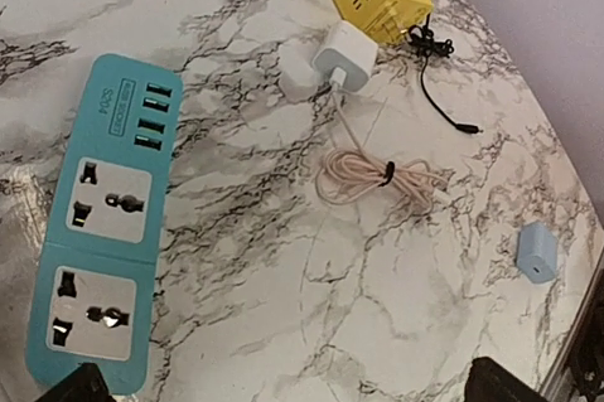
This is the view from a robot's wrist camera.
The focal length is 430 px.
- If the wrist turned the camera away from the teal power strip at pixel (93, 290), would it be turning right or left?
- Right.
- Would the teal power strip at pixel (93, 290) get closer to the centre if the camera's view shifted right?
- No.
